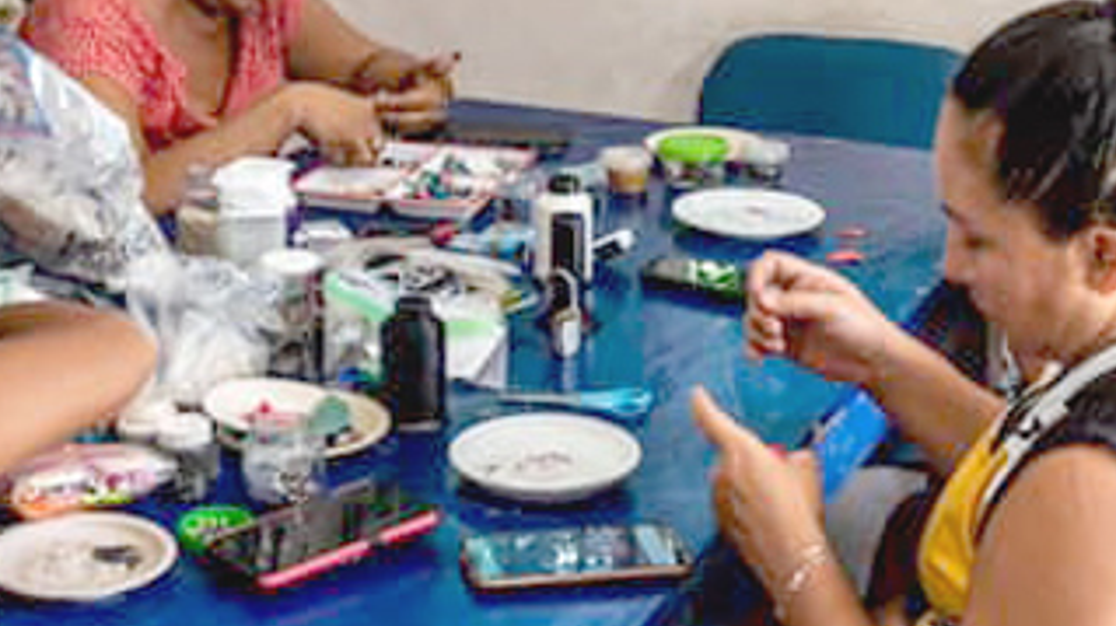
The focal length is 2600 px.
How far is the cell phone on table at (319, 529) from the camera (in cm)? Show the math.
Opposite edges: (212, 573), (425, 500)
Physical size ≈ 18.0 cm
Apparent size = sqrt((425 - 212)^2 + (573 - 500)^2) = 225 px
Depth = focal length * physical size / apparent size = 2600 * 18.0 / 225 = 208.0 cm
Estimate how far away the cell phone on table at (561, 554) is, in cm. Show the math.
Opposite edges: (460, 566), (690, 551)
Physical size ≈ 18.2 cm
Apparent size = sqrt((690 - 460)^2 + (566 - 551)^2) = 230 px
Depth = focal length * physical size / apparent size = 2600 * 18.2 / 230 = 205.7 cm
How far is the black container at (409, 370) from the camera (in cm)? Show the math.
Opposite edges: (413, 293), (413, 431)
Physical size ≈ 12.6 cm
Apparent size = 431 - 293 = 138 px
Depth = focal length * physical size / apparent size = 2600 * 12.6 / 138 = 237.4 cm
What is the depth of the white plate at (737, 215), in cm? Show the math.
Opposite edges: (669, 211), (824, 220)
Physical size ≈ 17.9 cm
Apparent size = sqrt((824 - 669)^2 + (220 - 211)^2) = 155 px
Depth = focal length * physical size / apparent size = 2600 * 17.9 / 155 = 300.3 cm
